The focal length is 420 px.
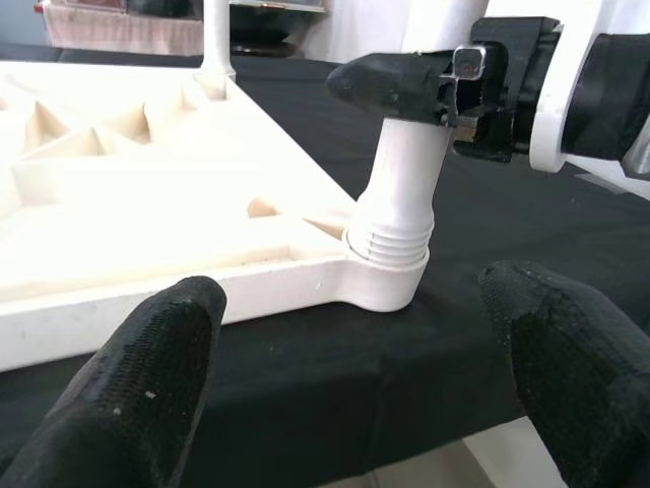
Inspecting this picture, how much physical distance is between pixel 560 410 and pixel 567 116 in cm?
13.6

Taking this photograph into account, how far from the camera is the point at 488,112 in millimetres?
179

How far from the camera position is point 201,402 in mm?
81

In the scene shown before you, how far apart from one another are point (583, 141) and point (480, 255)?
7.77 inches

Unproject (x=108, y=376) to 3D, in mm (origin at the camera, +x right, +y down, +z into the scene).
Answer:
(-33, 20, 62)

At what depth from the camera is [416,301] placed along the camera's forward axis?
0.948ft

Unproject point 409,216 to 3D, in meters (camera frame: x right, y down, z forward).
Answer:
(0.049, -0.015, 0.239)

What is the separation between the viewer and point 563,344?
70 millimetres

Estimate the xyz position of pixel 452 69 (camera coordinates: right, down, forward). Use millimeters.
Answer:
(54, -74, 177)

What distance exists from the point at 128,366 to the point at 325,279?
0.197 m

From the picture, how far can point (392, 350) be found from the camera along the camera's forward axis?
24.7 cm

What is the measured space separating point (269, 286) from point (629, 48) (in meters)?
0.198

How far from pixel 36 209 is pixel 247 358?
0.210 meters

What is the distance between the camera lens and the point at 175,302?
80 mm

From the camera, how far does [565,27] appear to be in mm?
162

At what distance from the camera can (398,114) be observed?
0.200 meters

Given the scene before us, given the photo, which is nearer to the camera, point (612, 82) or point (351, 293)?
point (612, 82)

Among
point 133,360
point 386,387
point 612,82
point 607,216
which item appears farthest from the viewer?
point 607,216

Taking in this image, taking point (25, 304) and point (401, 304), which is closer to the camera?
point (25, 304)

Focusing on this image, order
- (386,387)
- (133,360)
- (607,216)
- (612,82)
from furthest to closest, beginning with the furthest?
(607,216)
(386,387)
(612,82)
(133,360)

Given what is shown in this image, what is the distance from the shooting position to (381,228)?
0.244m

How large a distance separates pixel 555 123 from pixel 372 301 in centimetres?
14.6
